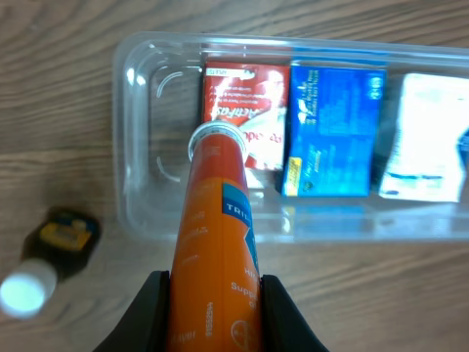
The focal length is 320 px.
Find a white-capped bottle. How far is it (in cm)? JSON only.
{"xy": [46, 272], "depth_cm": 21.7}
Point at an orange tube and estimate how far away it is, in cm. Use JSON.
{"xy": [218, 225], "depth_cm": 9.7}
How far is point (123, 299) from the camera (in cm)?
33.5
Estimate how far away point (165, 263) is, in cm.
33.0
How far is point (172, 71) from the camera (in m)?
0.28
